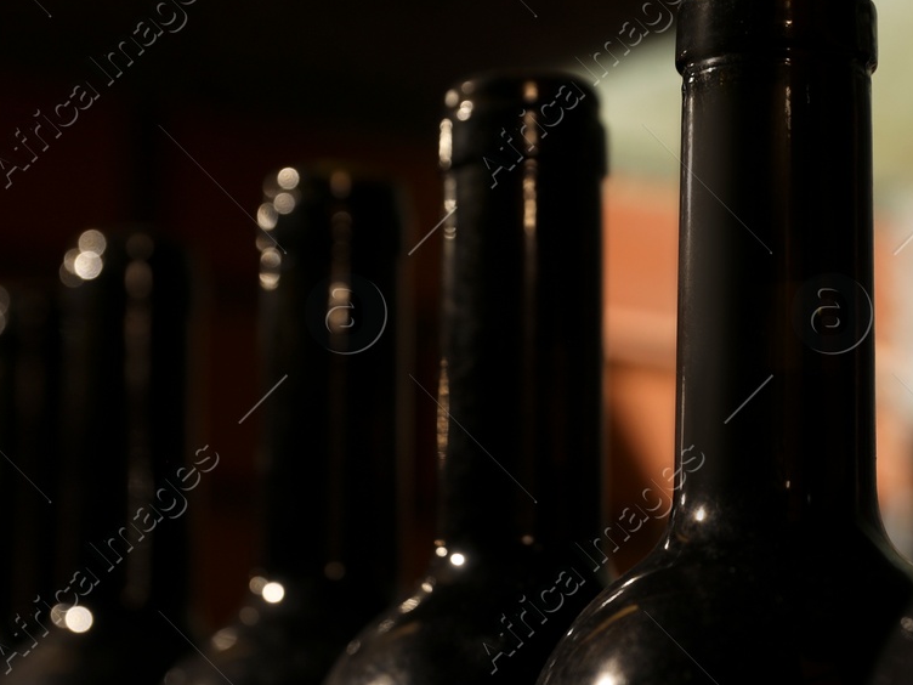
<question>How far away does the bottle body near (720, 656) sit from the point where this was shot in centimetres?</question>
<answer>45.8 cm.</answer>
<question>Please report the distance between the lens and the bottle neck near (776, 296). Use centimetres.</question>
<answer>47.1 cm.</answer>
<question>Is the point at (334, 349) at a shallower depth than the point at (701, 453)?</question>
<answer>No.</answer>
<question>How far apart are the bottle neck near (776, 296) and the bottle body near (720, 656) in real space, point to point in centimetres?</question>
<answer>5.5 cm.</answer>
<question>What's the camera depth reading for the point at (756, 160) in centimetres?</question>
<answer>46.7 cm.</answer>
<question>What distance separates the point at (845, 286) from the camera in centimetres?</question>
<answer>47.2 cm.</answer>
